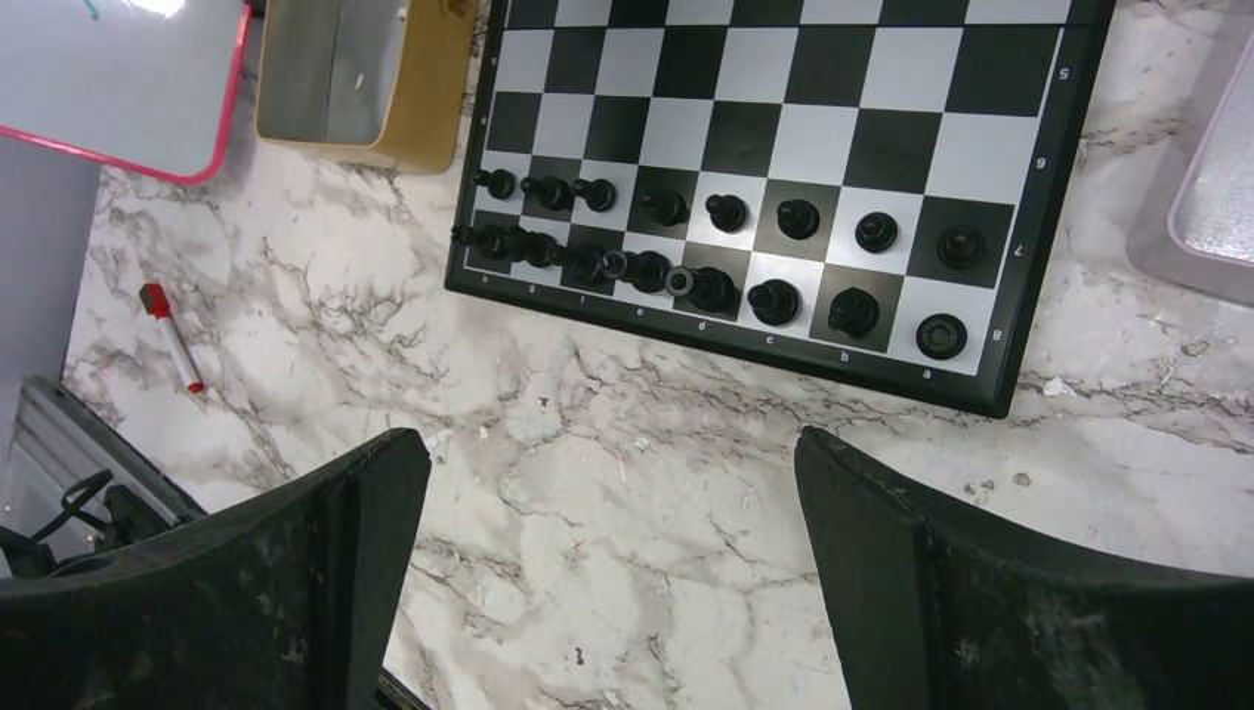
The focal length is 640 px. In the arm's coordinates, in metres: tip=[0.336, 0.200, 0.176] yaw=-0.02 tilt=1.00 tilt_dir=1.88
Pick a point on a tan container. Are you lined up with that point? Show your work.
Tan container: pixel (363, 58)
Where the gripper would land, going straight down: (782, 415)
Error right in the image ≈ -0.261 m
Error up in the image ≈ 0.226 m
Image right, in the arm's axes = (cos(yaw), sin(yaw)) = (cos(-0.02), sin(-0.02)) = (1.000, -0.020)
Image up, in the arm's axes = (-sin(yaw), cos(yaw)) = (0.020, 1.000)
Move = error right × image right + error up × image up = -0.261 × (1.000, -0.020) + 0.226 × (0.020, 1.000) = (-0.256, 0.231) m
Goal = tip + move = (0.336, 0.200) + (-0.256, 0.231) = (0.080, 0.431) m
Length of the move = √((-0.256)² + 0.231²) = 0.345 m
Lined up (within 0.02 m)? 0.345 ≥ 0.02, so no
